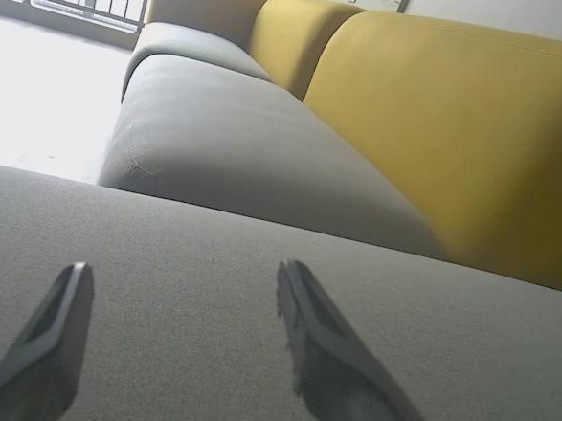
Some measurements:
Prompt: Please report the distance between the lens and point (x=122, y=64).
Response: It's 116.3 in away.

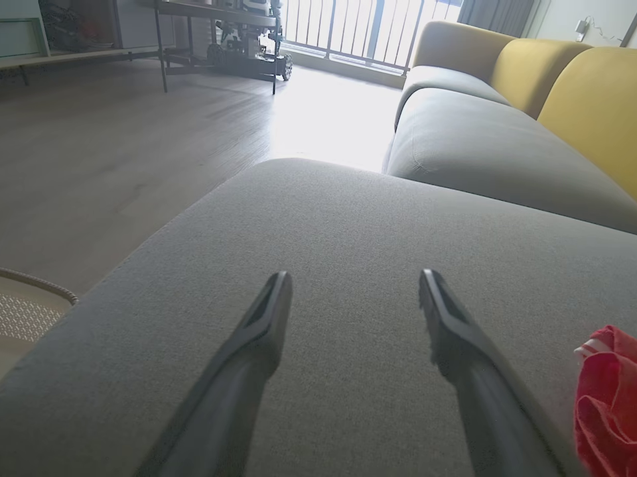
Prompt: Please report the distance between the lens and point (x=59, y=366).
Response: It's 8.2 in away.

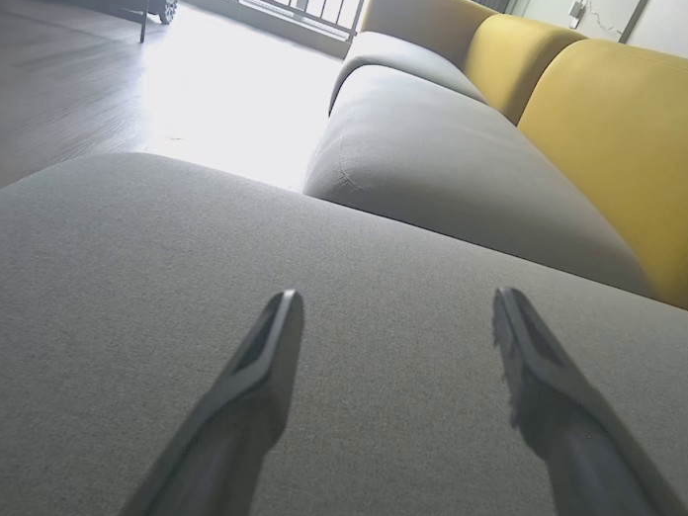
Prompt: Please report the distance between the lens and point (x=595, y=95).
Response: It's 46.8 in away.

